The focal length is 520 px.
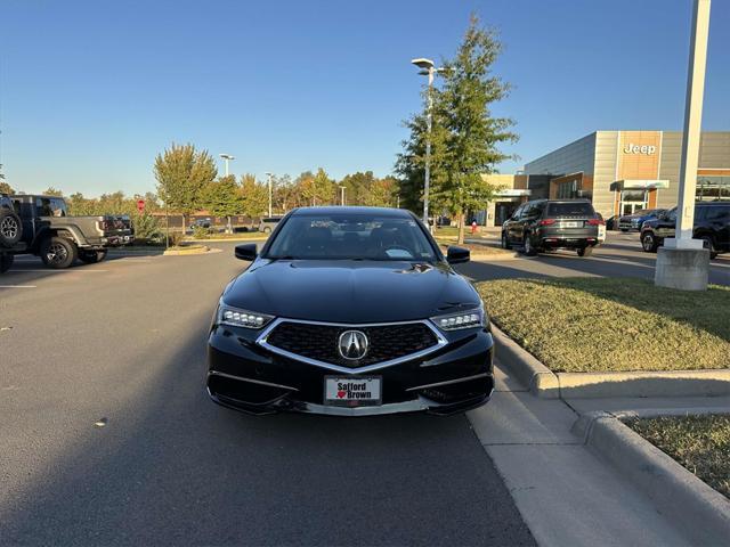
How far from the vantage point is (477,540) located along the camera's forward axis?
2.45m

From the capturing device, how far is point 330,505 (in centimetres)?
273

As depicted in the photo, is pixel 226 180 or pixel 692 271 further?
pixel 226 180

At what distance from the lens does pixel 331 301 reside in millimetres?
3309

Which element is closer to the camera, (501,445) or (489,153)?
(501,445)

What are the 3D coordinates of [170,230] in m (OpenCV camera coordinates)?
(-9.87, -2.17, 26.48)

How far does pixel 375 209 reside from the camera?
571cm

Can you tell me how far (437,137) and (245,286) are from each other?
16.8 meters

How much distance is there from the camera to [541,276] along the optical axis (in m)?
11.9

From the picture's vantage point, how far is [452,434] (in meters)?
3.62

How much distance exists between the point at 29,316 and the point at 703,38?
432 inches

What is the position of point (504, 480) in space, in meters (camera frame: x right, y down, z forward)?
(0.81, 1.20, 3.03)

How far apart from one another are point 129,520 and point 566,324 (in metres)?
4.71

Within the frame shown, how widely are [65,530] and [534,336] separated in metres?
4.36

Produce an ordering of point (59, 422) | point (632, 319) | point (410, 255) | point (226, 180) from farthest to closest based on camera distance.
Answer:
point (226, 180), point (632, 319), point (410, 255), point (59, 422)

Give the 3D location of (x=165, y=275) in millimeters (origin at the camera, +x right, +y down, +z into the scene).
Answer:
(-5135, 44, 13461)

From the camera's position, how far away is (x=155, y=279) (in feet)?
40.9

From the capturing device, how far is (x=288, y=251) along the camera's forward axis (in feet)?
15.4

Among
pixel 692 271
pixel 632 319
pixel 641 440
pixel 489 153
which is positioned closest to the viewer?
pixel 641 440

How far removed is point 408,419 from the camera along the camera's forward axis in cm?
383

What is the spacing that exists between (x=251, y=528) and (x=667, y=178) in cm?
5746

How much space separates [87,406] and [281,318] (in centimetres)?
210

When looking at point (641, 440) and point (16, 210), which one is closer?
point (641, 440)
